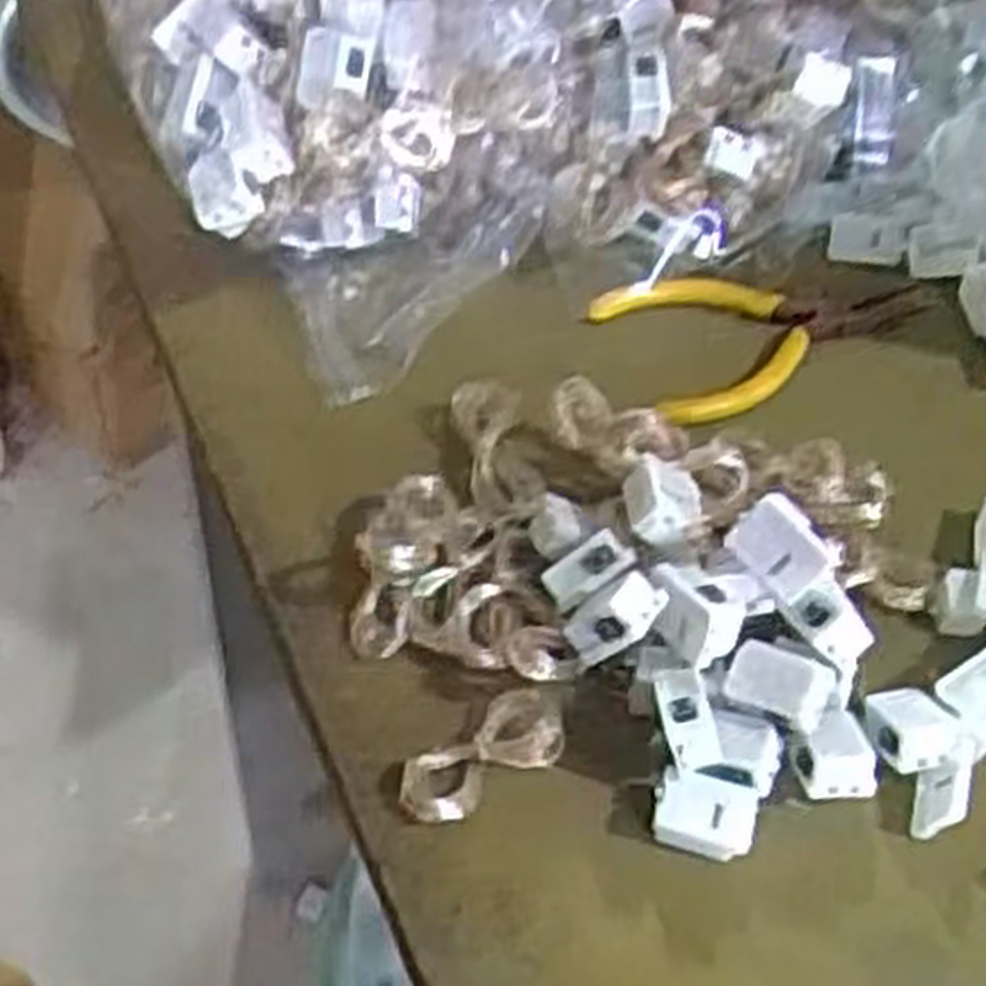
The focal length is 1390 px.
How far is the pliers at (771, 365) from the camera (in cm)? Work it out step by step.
Edges: (585, 320), (932, 294)
Actual size parallel to the image plane ≈ 12.2 cm
Apparent size = √((932 - 585)² + (320 - 294)²) = 348 px
Depth = focal length · actual size / apparent size = 1390 · 12.2 / 348 = 48.7 cm
